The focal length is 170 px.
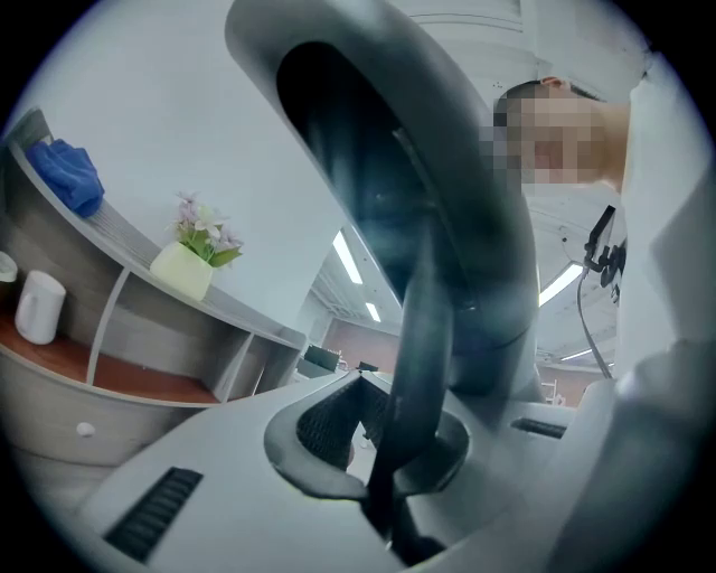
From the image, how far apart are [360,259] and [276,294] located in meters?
2.32

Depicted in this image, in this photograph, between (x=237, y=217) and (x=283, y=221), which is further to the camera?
(x=283, y=221)

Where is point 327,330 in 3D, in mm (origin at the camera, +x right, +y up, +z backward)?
(-943, -1351, -5221)

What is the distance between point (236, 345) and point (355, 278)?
90.72 inches

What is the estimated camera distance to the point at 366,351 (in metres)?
4.67

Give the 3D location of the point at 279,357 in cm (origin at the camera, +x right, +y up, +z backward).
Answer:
(-30.3, -27.1, -59.9)

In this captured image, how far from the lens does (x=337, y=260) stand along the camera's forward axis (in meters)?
3.05

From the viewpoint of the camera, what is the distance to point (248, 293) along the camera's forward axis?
19.91 inches

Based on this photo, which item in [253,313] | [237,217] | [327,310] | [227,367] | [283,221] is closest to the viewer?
[227,367]

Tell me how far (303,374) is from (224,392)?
2.53m

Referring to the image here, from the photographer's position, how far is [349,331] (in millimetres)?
5065

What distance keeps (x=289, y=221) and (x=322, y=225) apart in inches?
9.94

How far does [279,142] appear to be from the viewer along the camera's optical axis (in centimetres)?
45.7

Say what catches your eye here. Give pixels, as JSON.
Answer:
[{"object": "lamp", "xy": [420, 337]}]

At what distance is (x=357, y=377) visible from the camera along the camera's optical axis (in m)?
0.10

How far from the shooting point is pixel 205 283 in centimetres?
28.8

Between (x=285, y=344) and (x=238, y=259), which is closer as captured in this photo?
(x=238, y=259)

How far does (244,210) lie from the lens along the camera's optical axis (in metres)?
0.43
